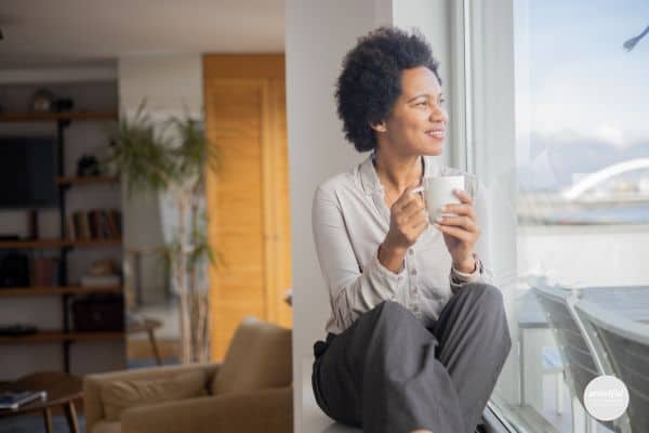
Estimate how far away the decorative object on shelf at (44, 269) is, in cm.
674.6
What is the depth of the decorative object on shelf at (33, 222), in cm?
679.7
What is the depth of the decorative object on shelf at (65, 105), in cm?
670.7
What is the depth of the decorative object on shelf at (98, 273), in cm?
662.5
